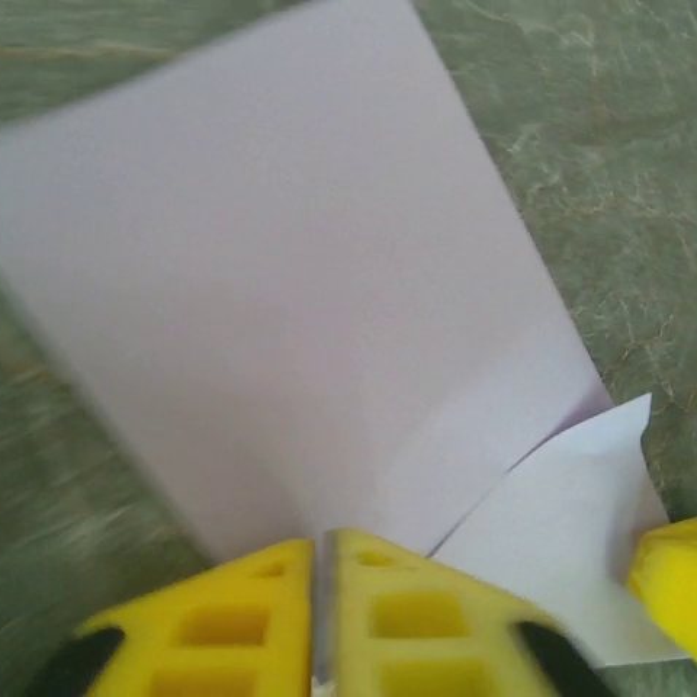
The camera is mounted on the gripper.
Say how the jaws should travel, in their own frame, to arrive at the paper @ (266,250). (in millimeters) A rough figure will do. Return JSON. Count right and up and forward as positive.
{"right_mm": -11, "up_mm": 44, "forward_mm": 30}
